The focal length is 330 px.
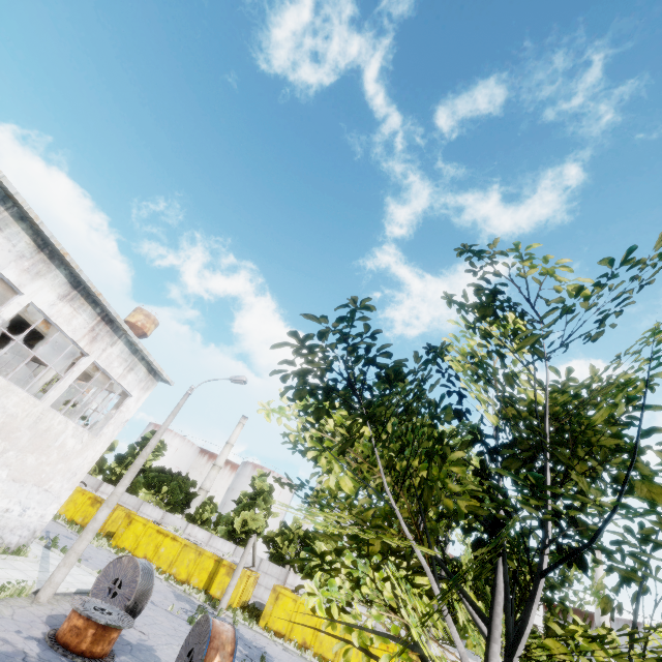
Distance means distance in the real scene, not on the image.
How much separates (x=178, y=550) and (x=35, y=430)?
18.4 meters

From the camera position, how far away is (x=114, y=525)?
1204 inches

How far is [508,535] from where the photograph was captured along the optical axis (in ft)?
20.1

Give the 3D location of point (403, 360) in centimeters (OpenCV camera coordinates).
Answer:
(71, 29, 321)

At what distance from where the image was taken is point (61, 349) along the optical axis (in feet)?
57.5

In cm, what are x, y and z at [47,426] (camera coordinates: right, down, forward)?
(-1261, 425, 1470)

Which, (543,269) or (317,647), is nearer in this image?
(543,269)

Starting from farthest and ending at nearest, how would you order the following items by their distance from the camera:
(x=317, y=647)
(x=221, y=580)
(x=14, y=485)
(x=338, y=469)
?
(x=221, y=580) → (x=317, y=647) → (x=14, y=485) → (x=338, y=469)

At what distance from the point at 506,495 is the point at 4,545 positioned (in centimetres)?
2055

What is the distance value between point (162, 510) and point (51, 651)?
98.7ft

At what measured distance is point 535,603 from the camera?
3109 millimetres

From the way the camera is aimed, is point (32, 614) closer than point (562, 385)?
No

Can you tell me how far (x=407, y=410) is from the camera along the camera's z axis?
3406mm

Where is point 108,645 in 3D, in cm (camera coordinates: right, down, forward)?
(-651, 920, 967)

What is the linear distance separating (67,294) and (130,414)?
8133 mm

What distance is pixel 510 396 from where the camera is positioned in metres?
2.79

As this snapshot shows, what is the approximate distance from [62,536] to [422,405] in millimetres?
30540

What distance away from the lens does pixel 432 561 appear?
11.9 feet

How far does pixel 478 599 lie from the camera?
10172mm

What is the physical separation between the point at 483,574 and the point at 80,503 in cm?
3736

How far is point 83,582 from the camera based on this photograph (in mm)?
15461

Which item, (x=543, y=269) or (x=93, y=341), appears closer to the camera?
(x=543, y=269)

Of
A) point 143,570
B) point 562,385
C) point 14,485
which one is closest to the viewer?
point 562,385
